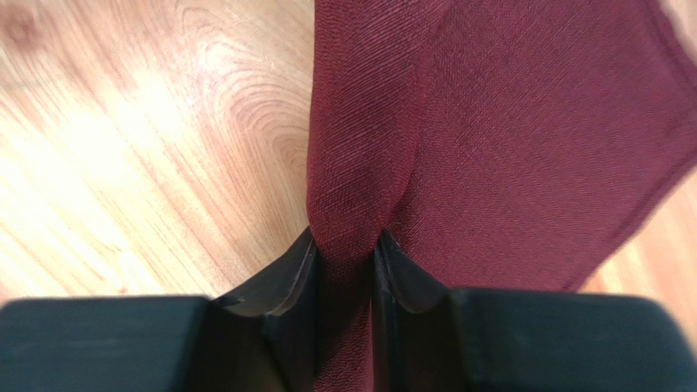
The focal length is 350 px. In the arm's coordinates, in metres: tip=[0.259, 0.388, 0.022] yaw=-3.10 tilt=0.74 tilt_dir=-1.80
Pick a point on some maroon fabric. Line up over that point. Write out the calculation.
Maroon fabric: pixel (504, 117)
Going straight down, the gripper lands at: (342, 235)
Gap right in the image ~ 0.076 m
Gap up in the image ~ 0.049 m
Image right, in the arm's axes = (cos(yaw), sin(yaw)) = (cos(-3.10), sin(-3.10)) = (-0.999, -0.042)
Image up, in the arm's axes = (-sin(yaw), cos(yaw)) = (0.042, -0.999)
Move = gap right * image right + gap up * image up = 0.076 * (-0.999, -0.042) + 0.049 * (0.042, -0.999) = (-0.074, -0.052) m
Goal = tip + move = (0.259, 0.388) + (-0.074, -0.052) = (0.185, 0.336) m
Length of the move = sqrt((-0.074)**2 + (-0.052)**2) = 0.090 m
Lined up before moving (within 0.02 m)? 0.090 >= 0.02, so no
